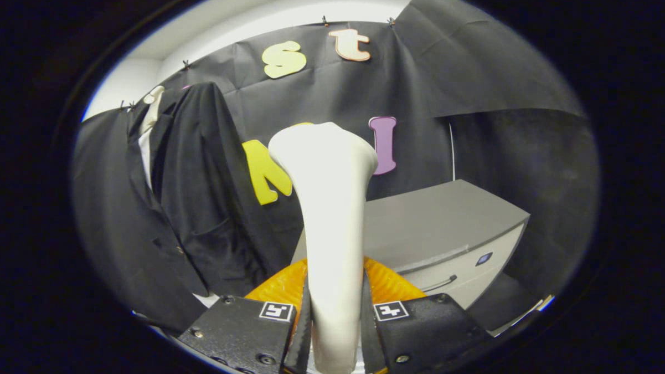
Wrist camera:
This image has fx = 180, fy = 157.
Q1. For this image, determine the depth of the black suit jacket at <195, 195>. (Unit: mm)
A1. Around 271 millimetres.

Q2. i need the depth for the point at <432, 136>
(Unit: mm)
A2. Around 689 millimetres.

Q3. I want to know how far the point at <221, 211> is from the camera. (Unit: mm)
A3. Around 292 millimetres.

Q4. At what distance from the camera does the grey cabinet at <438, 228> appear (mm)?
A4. Around 305 millimetres.

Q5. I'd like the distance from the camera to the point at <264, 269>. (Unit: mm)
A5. Around 337 millimetres.

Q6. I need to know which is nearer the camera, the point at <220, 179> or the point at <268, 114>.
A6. The point at <220, 179>.

